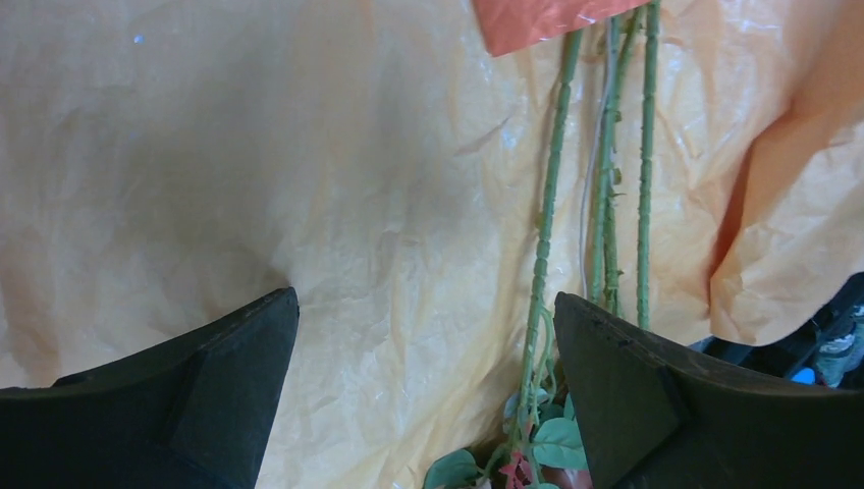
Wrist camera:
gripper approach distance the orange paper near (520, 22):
0.07 m.
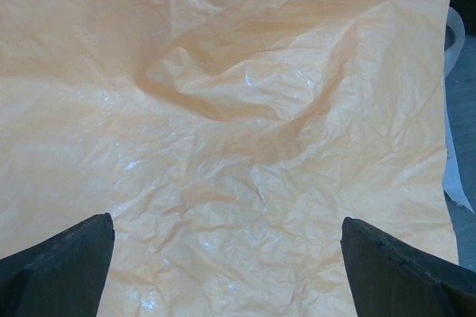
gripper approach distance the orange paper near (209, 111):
0.22 m.
